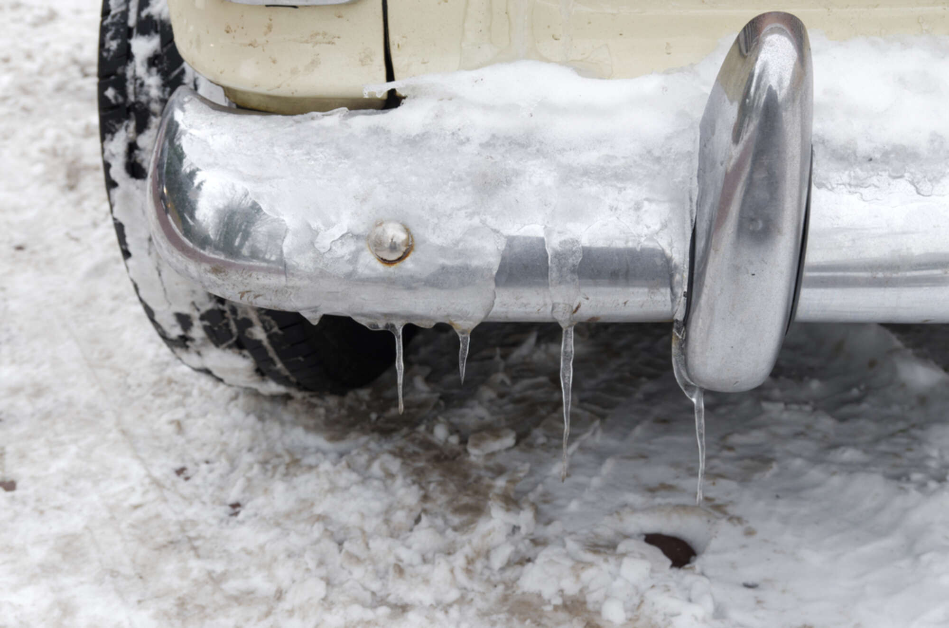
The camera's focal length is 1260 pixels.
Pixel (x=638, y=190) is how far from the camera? 31.1 in.
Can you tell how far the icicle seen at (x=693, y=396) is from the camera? 34.0 in.
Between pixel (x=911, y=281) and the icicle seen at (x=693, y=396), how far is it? 6.6 in.
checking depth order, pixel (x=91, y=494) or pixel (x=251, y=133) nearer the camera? Pixel (x=251, y=133).
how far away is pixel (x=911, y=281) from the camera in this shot 30.5 in.
